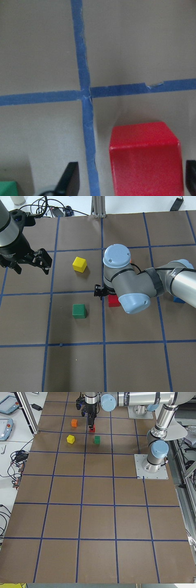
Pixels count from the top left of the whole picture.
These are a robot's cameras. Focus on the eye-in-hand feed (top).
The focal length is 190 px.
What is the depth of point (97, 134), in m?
0.18
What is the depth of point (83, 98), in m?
0.17
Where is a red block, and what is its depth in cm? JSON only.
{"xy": [145, 155], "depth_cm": 13.0}
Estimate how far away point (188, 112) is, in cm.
17.4
